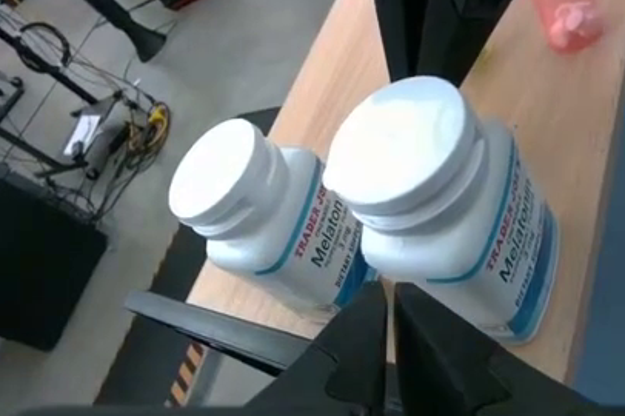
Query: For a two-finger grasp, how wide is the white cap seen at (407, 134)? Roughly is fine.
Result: Roughly 37 mm.
